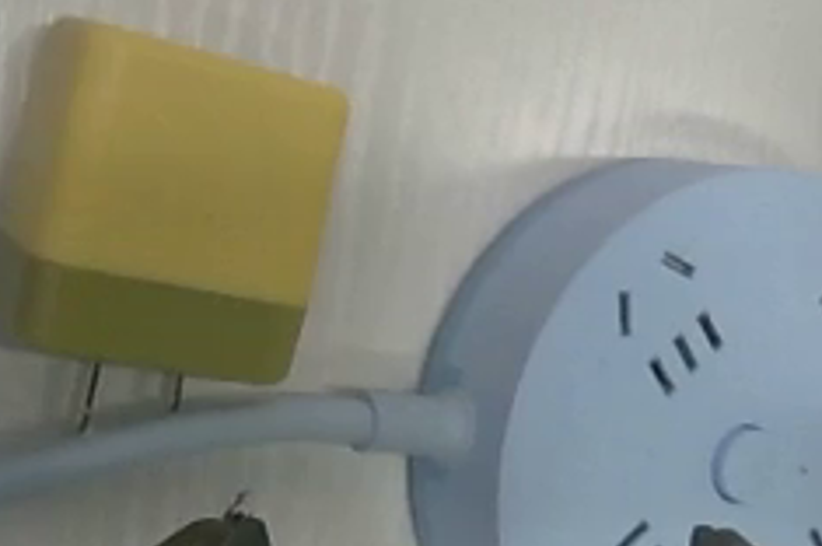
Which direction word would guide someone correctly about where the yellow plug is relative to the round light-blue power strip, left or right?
Left.
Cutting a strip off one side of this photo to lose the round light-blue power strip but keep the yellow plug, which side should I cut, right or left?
Right.
